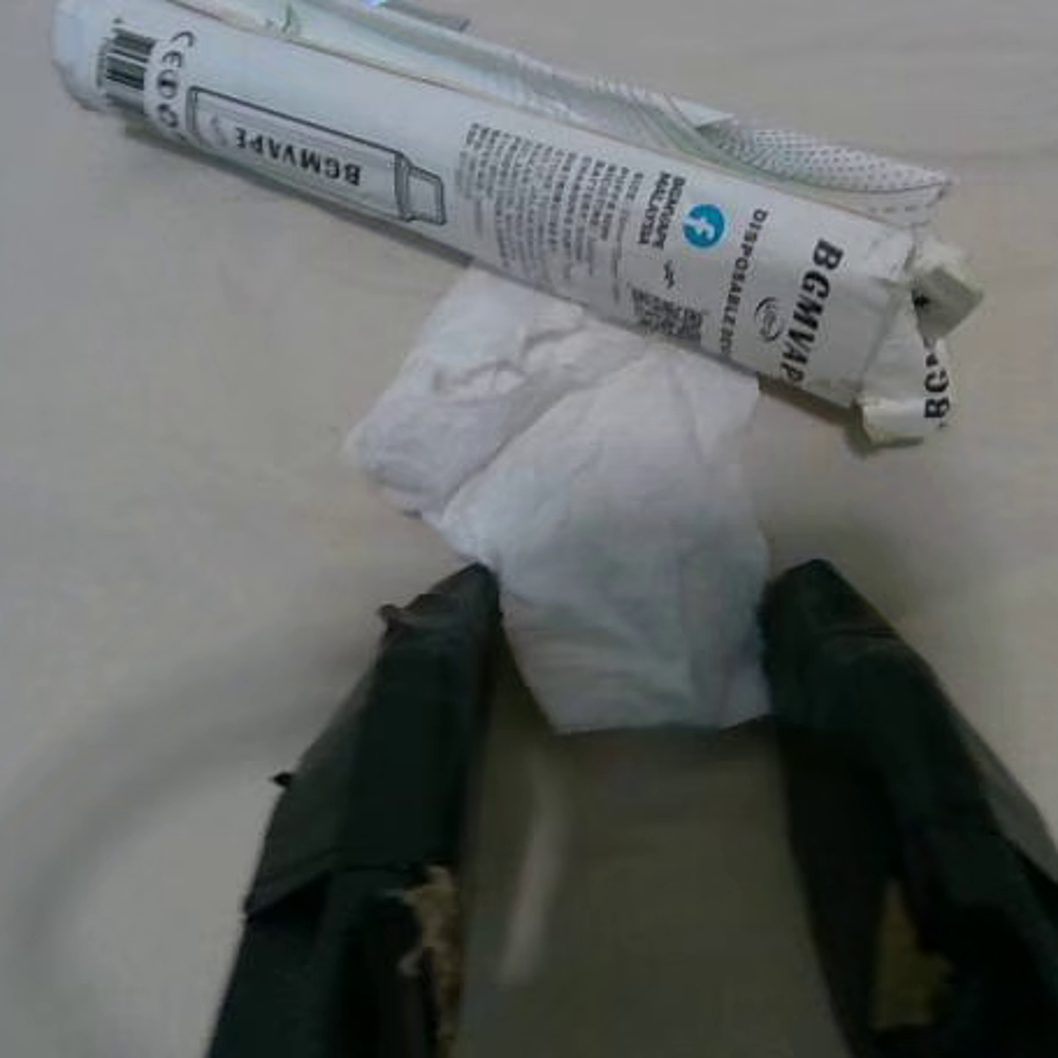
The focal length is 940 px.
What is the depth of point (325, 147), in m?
0.13
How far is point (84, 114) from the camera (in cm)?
15.2
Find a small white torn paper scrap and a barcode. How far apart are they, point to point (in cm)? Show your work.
Small white torn paper scrap: pixel (558, 441), depth ≈ 11.1 cm
Barcode: pixel (664, 316), depth ≈ 11.3 cm
Gap in the image plane ≈ 2.0 cm
Depth gap = 11.3 − 11.1 = 0.2 cm
Total distance = √(gap in the image plane² + depth gap²) = √(2.0² + 0.2²) = 2.0 cm
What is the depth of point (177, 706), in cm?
11.2
